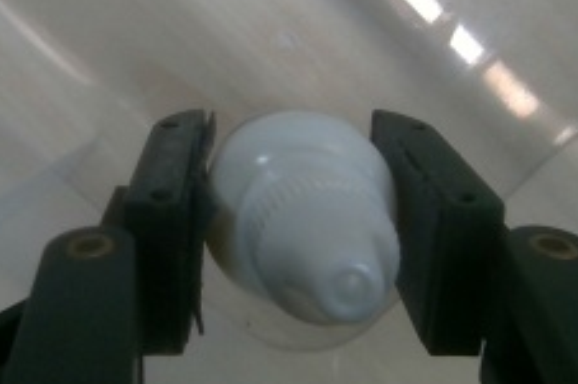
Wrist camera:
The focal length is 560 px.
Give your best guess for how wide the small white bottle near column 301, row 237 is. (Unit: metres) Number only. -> 0.026
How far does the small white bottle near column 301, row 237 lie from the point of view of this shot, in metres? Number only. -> 0.071
